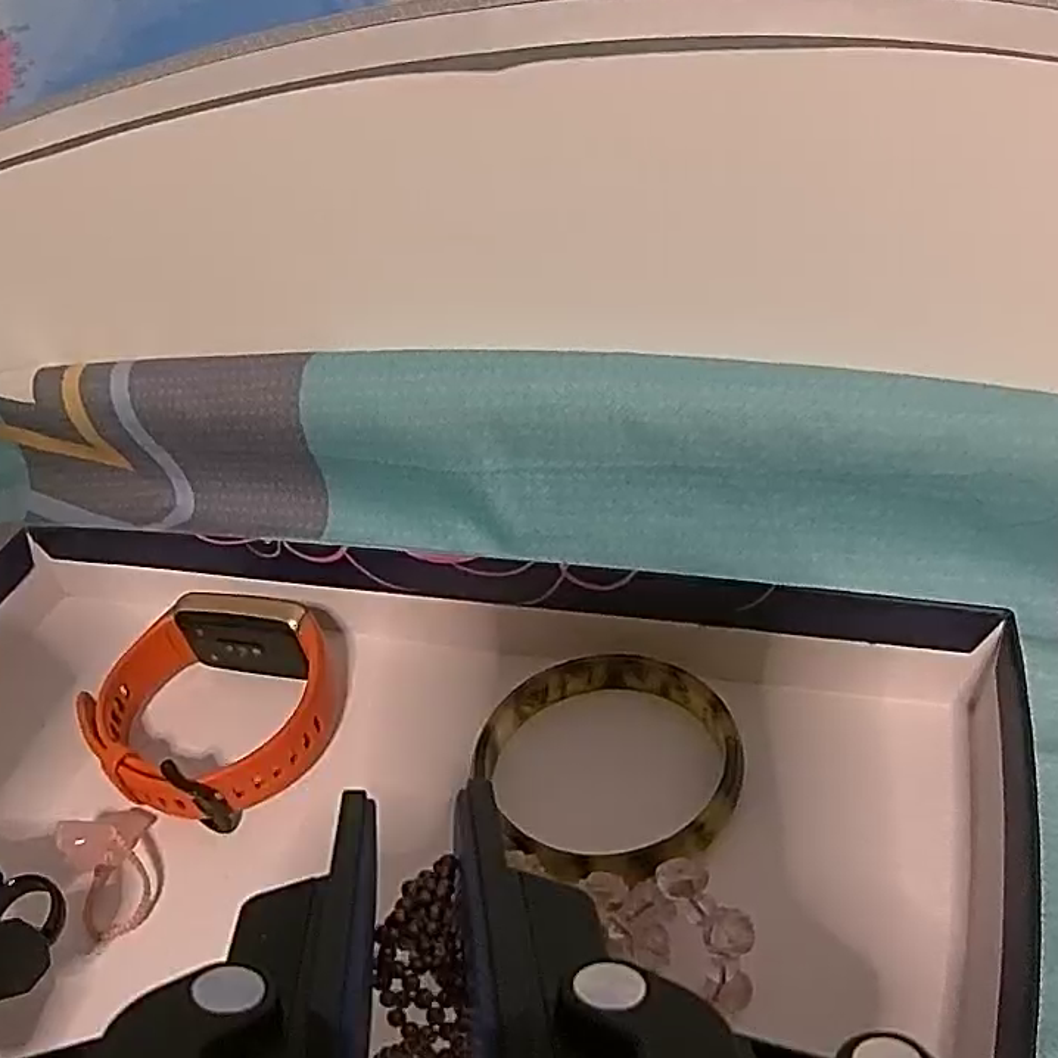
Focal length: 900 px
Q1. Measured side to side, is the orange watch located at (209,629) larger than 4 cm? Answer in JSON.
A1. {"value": true}

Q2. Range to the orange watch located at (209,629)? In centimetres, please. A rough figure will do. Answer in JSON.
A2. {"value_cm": 25}

